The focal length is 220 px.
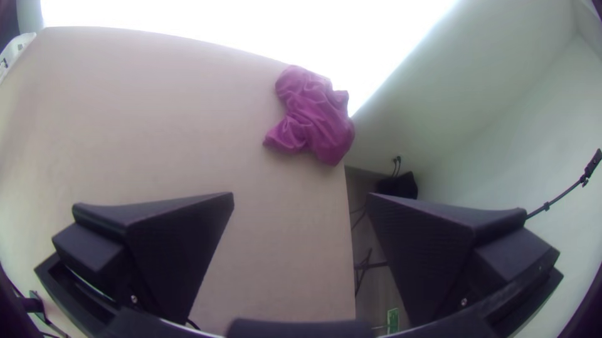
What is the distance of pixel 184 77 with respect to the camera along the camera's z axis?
1.369ft

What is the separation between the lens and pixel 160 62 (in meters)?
0.41

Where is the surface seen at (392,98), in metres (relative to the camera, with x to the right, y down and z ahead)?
(0.444, -0.221, 0.976)

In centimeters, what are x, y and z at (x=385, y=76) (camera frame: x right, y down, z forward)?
(36.6, -29.4, 85.5)

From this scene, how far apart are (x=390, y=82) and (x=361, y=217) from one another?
933mm

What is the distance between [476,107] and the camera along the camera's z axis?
957 millimetres

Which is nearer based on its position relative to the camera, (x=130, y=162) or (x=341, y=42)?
(x=130, y=162)

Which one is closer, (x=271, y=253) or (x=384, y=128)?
(x=271, y=253)

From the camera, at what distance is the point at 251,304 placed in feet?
0.82

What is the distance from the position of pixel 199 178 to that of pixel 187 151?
0.06m

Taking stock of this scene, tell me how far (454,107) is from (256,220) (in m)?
1.18

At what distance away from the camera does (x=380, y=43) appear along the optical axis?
0.73 meters

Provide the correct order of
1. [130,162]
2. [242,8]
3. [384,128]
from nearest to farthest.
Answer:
[130,162] < [242,8] < [384,128]

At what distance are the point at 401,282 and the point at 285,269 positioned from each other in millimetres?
284

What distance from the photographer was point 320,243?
35.0 cm

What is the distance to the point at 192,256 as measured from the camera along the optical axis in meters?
0.07

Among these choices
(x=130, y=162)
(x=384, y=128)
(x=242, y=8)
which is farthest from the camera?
(x=384, y=128)

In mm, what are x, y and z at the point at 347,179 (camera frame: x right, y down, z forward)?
(338, 266, 1567)

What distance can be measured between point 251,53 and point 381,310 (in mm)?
1600

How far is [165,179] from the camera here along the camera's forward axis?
29.7 centimetres

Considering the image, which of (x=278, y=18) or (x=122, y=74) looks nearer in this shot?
(x=122, y=74)

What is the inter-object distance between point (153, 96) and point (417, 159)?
158.9cm

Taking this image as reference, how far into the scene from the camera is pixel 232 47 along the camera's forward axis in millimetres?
534
